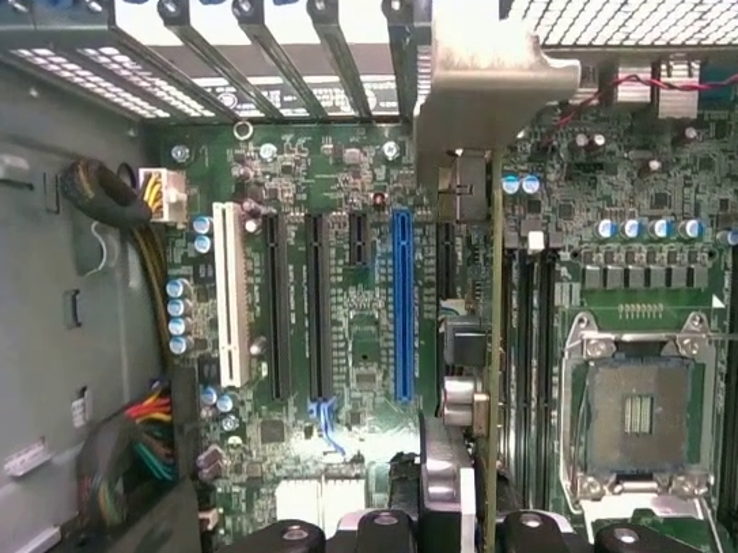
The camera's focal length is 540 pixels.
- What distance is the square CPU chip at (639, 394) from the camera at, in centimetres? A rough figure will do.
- Around 26 centimetres.
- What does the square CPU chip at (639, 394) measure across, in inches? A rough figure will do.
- The square CPU chip at (639, 394): about 2 inches.
